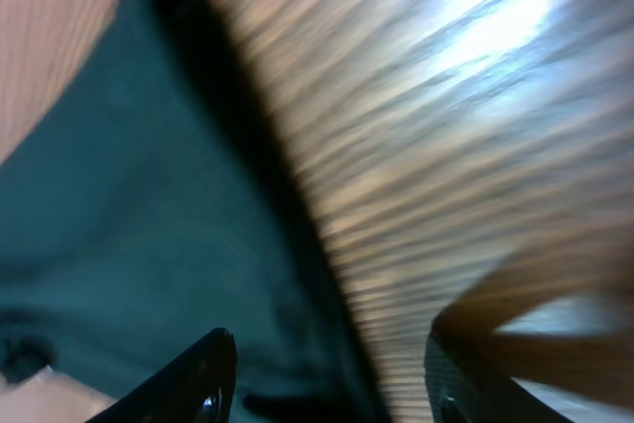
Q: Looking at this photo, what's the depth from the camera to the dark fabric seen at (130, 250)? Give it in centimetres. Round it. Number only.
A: 16
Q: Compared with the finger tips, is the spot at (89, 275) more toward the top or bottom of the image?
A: top
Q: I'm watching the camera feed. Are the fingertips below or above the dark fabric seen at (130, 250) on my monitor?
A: below
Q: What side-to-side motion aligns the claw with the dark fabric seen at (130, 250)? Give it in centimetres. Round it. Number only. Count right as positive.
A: -8
